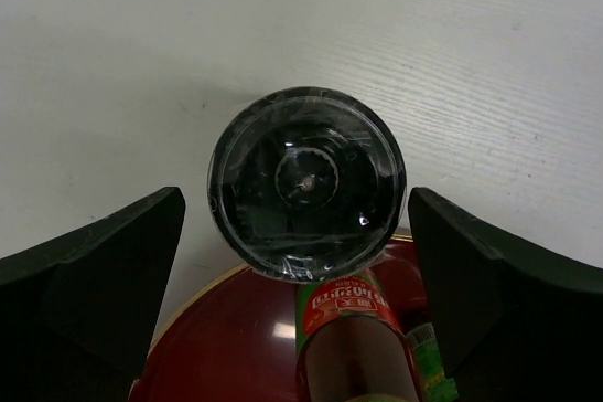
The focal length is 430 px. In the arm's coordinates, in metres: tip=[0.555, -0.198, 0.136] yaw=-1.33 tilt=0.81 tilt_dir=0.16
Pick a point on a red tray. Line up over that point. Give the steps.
Red tray: pixel (224, 353)
Spot straight below the gripper: (294, 197)
Gap right in the image ≈ -0.042 m
Gap up in the image ≈ -0.124 m
Image right, in the arm's axes = (cos(yaw), sin(yaw)) = (cos(-1.33), sin(-1.33)) = (0.238, -0.971)
Image up, in the arm's axes = (-sin(yaw), cos(yaw)) = (0.971, 0.238)
Move = gap right × image right + gap up × image up = -0.042 × (0.238, -0.971) + (-0.124) × (0.971, 0.238) = (-0.130, 0.011) m
New position = tip + move = (0.555, -0.198) + (-0.130, 0.011) = (0.425, -0.187) m
Distance to move = √((-0.130)² + 0.011²) = 0.130 m
Lined up before moving (within 0.02 m)? 0.130 ≥ 0.02, so no
